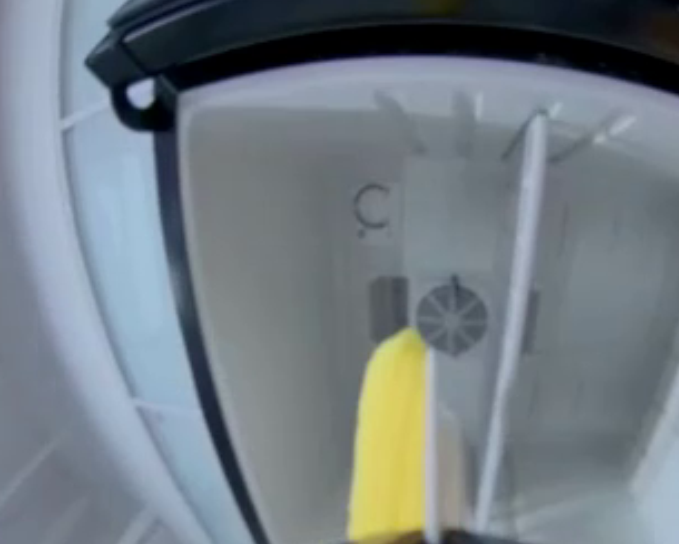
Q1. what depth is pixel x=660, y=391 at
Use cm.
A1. about 23.3cm

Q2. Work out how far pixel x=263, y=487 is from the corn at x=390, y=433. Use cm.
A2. about 17.5cm

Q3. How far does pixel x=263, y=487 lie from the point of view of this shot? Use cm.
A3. about 24.0cm

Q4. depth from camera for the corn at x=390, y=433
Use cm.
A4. about 12.9cm

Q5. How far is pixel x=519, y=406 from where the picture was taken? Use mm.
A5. about 339mm

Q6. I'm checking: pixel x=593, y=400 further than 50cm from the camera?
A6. no

